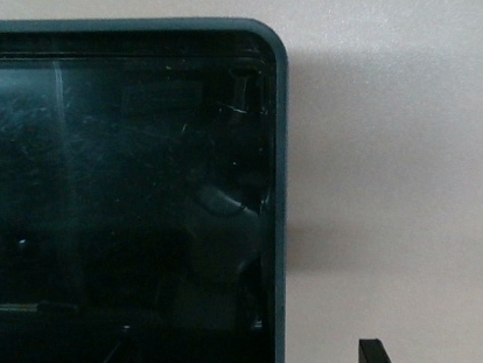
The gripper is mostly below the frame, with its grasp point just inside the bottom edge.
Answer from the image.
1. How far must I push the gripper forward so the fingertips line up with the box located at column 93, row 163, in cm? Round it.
9 cm
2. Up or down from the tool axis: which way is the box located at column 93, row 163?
Up
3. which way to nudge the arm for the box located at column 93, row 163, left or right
Left
